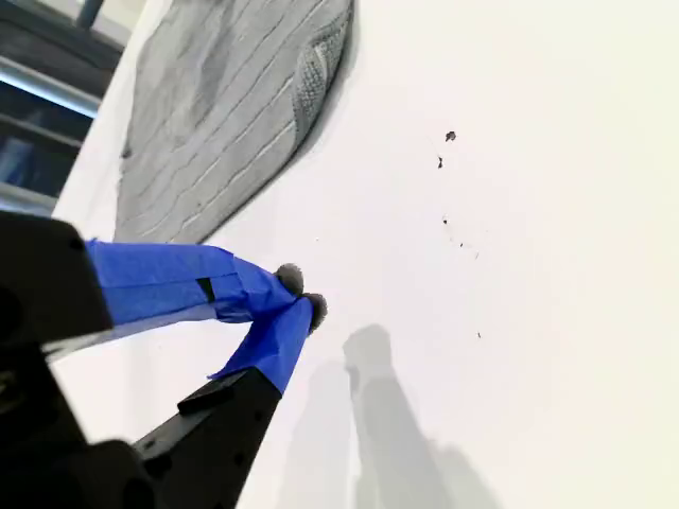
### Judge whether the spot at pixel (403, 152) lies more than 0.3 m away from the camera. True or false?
False

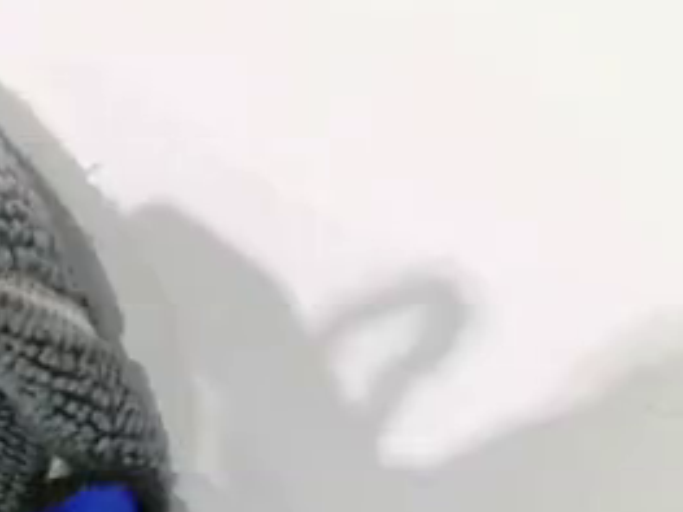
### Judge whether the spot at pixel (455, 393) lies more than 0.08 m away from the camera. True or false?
True

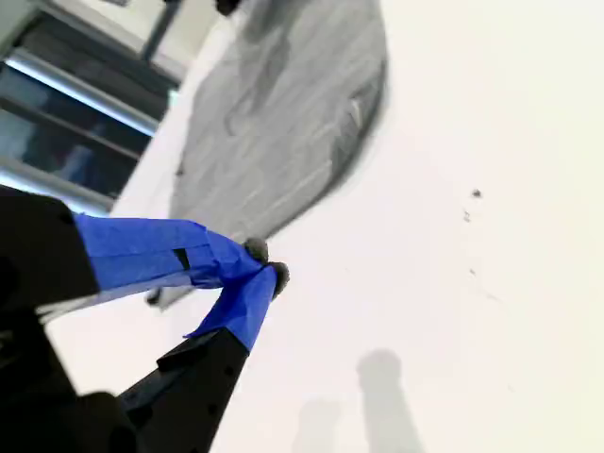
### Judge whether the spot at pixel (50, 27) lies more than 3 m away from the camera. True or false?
False

